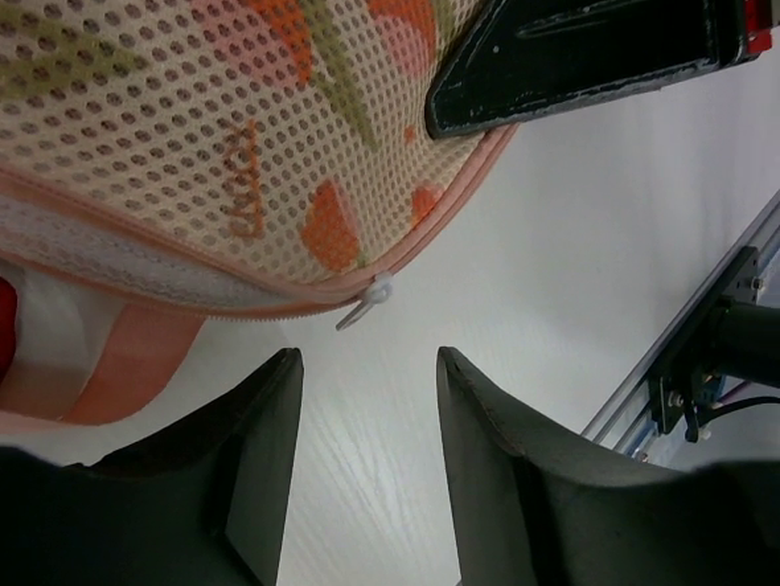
Right now, the red fabric at pixel (3, 334) is 9 cm from the gripper tips.
The distance from the camera to the bag at pixel (200, 144) comes out to 9 cm.
The horizontal offset in the image from the tool tip to the bag at pixel (200, 144) is 3 cm left.
